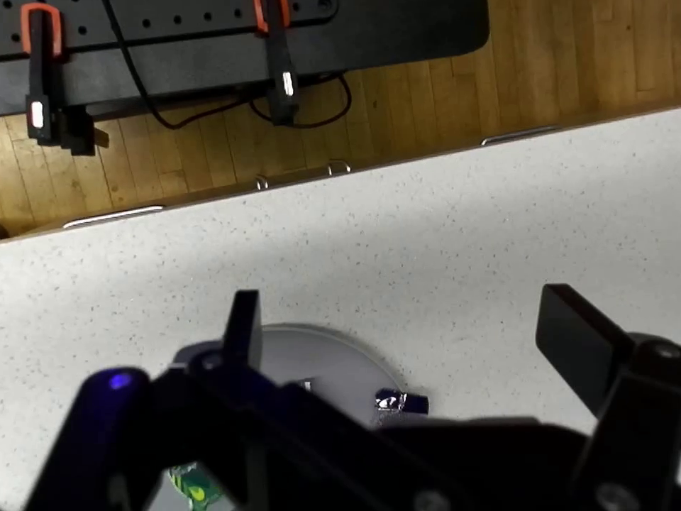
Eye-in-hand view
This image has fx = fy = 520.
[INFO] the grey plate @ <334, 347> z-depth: 42.6 cm.
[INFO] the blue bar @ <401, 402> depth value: 44.1 cm.
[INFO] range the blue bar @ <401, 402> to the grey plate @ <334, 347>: 7.5 cm.
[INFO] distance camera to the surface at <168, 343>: 39.8 cm.
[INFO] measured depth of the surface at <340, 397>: 44.1 cm.
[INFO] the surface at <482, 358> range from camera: 47.3 cm.
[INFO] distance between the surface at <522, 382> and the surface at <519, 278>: 9.8 cm.
